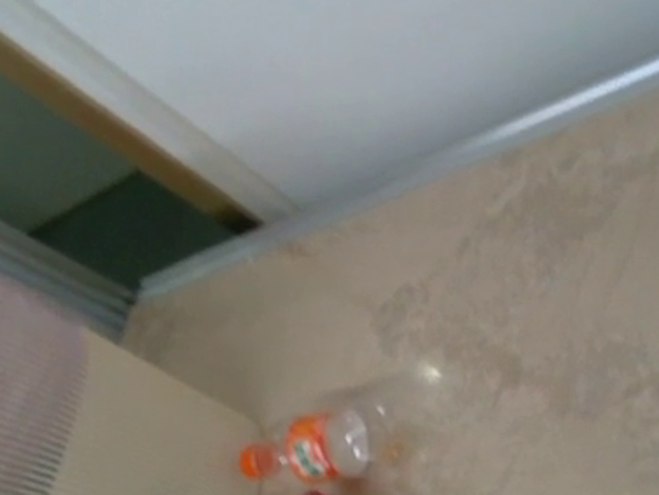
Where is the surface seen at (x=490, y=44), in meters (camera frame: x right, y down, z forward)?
(0.156, -0.196, 0.669)

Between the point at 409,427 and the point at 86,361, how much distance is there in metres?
0.258

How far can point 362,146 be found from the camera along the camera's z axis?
0.817 metres

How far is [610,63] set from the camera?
66.1cm

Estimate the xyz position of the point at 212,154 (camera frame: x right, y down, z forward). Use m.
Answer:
(-0.141, -0.112, 0.874)

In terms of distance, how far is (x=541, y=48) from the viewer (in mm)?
661

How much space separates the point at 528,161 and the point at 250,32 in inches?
11.87

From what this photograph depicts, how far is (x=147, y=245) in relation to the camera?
299.6 centimetres

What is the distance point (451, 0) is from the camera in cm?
63.7

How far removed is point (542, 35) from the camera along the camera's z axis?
0.650 metres

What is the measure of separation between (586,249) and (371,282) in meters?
0.224

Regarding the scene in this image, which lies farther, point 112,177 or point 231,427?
point 112,177

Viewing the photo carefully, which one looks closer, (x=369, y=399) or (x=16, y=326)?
(x=16, y=326)

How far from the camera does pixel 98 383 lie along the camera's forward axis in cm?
54.1

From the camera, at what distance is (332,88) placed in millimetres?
749

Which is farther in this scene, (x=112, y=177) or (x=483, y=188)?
(x=112, y=177)

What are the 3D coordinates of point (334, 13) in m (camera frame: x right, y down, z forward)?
(0.007, -0.220, 0.671)

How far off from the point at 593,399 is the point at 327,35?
0.432 meters

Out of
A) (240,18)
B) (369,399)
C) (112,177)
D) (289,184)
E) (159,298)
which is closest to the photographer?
(369,399)

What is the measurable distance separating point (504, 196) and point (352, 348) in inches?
7.86

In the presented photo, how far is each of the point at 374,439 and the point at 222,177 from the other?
0.471 meters

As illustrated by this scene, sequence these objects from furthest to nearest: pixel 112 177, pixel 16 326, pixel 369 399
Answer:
pixel 112 177 > pixel 369 399 > pixel 16 326

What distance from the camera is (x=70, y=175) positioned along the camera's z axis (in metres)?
3.424
